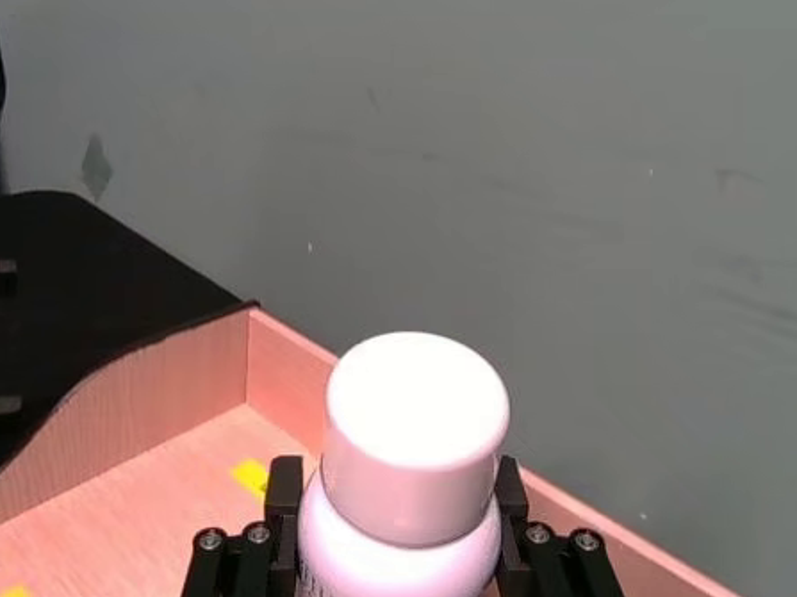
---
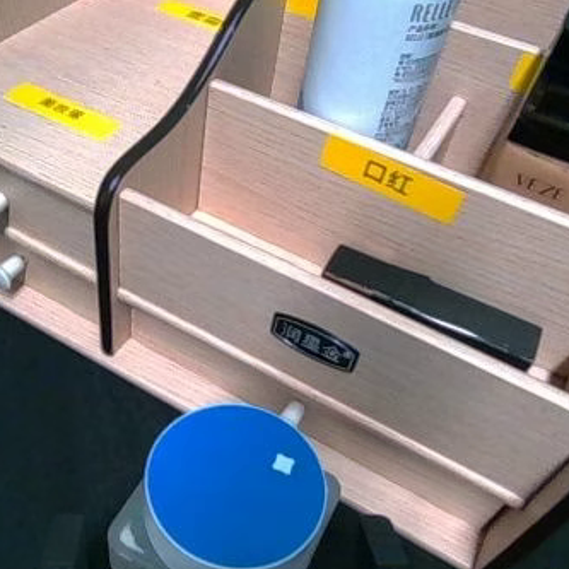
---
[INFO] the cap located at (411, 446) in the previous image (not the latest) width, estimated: 0.031 m
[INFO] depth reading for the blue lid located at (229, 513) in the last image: 0.191 m
